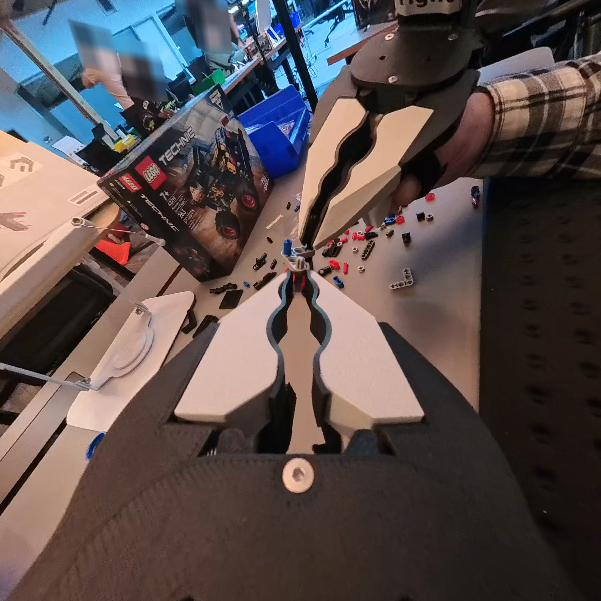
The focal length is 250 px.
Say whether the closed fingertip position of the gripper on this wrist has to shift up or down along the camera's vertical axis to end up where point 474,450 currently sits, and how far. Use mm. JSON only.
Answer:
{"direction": "down", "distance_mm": 49}

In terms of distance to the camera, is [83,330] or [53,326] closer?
[53,326]

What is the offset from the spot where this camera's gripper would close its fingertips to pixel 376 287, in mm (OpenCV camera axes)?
(82, 2, 121)

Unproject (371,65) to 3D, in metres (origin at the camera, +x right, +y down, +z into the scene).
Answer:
(0.046, -0.153, 0.164)

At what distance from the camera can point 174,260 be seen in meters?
0.55

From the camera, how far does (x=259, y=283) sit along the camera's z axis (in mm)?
356

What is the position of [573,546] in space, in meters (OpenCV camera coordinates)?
(0.124, 0.112, 0.114)

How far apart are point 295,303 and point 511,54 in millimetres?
858

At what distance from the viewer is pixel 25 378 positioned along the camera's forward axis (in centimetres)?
103.8

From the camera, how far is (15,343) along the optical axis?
1030mm

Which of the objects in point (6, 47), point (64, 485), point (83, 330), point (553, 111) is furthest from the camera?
point (6, 47)

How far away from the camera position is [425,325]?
225 millimetres

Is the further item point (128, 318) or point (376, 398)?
point (128, 318)

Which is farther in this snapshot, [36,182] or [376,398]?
[36,182]

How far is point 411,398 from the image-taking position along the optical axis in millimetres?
68

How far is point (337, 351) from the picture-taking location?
8.3cm

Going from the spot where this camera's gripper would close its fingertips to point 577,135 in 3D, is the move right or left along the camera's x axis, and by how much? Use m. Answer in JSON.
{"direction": "right", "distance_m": 0.211}

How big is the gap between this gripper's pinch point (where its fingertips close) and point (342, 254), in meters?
0.19

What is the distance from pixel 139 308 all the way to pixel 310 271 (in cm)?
40.8

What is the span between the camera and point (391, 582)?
38mm

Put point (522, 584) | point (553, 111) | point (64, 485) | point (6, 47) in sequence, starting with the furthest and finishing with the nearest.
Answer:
point (6, 47) → point (64, 485) → point (553, 111) → point (522, 584)

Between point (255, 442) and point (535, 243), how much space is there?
0.29 metres

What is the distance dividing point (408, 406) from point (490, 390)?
0.462 ft

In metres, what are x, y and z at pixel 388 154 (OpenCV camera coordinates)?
(0.050, -0.082, 0.142)

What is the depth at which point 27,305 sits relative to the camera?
0.894ft

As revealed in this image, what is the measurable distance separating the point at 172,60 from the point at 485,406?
731.3 centimetres

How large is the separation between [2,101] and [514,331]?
799.5 cm
